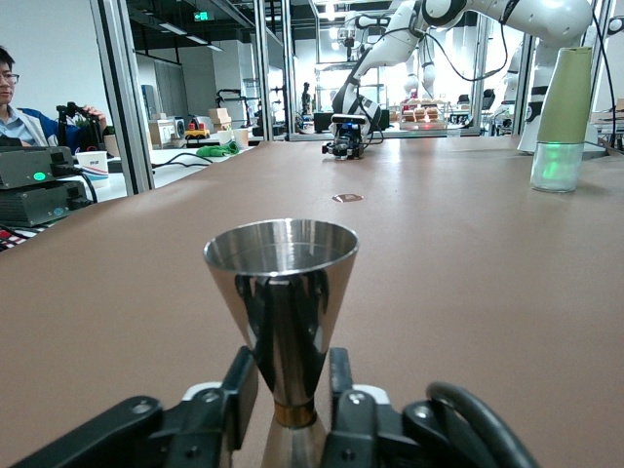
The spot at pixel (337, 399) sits 120mm from the camera.
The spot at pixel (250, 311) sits 105mm from the camera.
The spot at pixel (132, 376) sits 239mm from the camera.
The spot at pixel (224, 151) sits 1517mm from the camera.
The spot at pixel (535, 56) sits 1052mm from the camera.
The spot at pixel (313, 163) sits 1127mm from the camera.
